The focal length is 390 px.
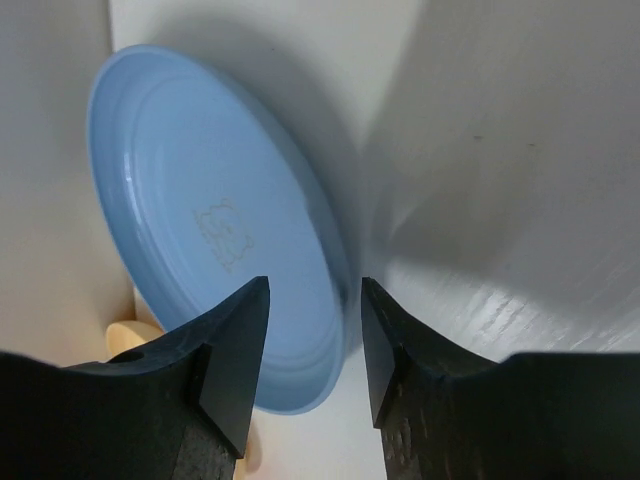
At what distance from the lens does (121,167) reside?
0.791 ft

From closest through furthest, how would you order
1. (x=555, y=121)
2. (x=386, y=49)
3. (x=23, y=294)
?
(x=555, y=121) → (x=386, y=49) → (x=23, y=294)

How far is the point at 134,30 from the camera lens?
0.713 feet

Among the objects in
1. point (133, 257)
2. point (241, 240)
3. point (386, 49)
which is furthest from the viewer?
point (133, 257)

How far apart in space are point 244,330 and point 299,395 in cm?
11.9

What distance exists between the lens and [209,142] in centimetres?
19.3

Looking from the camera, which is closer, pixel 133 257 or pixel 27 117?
pixel 27 117

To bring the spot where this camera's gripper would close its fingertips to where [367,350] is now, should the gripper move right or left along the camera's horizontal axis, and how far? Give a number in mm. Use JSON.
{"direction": "right", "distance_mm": 18}

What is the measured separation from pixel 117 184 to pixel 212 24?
124mm

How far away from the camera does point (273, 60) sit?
0.533ft

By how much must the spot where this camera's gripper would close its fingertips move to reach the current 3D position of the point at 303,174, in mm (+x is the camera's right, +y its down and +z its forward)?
(-4, -44, 6)

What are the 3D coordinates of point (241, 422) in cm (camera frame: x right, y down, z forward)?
(-2.4, 5.0, 10.6)

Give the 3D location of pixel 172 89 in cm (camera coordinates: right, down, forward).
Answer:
(-7.5, -7.1, 18.6)

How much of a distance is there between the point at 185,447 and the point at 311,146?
0.125 m

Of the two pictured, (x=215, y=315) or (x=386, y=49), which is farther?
(x=386, y=49)

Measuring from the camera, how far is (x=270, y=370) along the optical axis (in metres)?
0.235

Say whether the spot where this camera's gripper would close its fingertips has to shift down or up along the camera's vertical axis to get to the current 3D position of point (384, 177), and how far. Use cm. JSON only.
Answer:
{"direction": "up", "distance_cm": 4.2}

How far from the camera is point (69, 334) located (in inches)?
14.09

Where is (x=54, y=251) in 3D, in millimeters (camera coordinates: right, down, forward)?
(-208, 11, 294)

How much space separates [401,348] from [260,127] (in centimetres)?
10.2

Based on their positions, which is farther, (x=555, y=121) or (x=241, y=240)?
(x=241, y=240)

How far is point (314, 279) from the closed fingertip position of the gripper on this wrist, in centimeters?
3.8

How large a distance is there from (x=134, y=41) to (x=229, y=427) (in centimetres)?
21.8

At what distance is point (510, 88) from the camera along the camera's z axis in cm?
11.1

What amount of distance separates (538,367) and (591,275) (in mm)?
101

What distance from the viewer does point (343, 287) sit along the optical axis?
6.55 inches

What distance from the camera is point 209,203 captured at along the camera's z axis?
218mm
